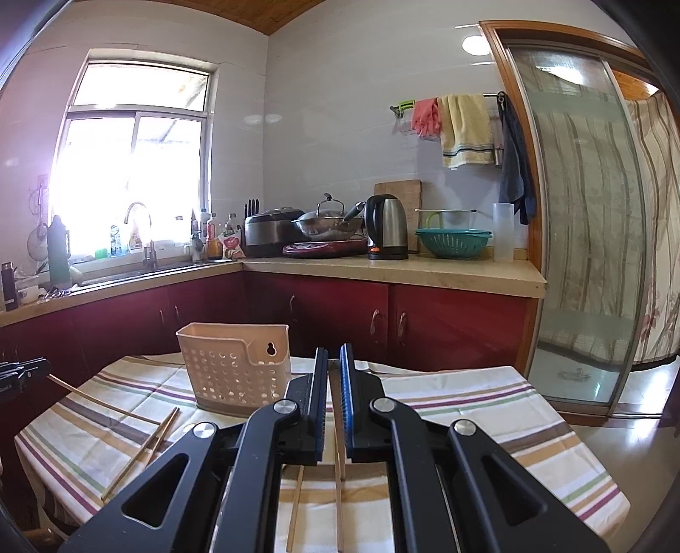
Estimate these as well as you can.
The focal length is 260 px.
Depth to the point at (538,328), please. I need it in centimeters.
96.9
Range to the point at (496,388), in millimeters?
403
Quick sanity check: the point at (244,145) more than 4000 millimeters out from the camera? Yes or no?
no
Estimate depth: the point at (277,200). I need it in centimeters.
173.3
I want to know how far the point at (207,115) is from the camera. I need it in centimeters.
140.7
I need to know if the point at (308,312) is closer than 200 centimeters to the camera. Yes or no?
yes
